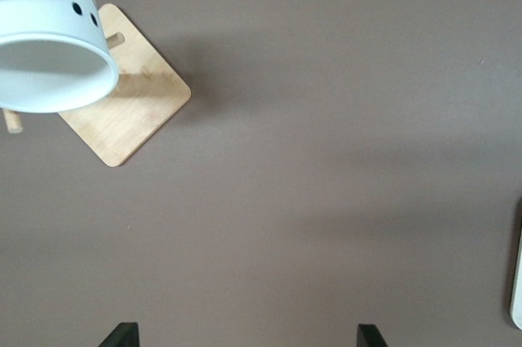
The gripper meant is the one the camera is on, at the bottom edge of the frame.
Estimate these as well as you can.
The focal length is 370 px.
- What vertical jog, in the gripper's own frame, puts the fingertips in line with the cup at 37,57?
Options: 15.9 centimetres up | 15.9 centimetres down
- 15.9 centimetres up
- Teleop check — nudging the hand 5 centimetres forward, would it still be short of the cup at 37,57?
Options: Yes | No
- Yes
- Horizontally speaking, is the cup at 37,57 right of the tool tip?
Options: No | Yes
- No
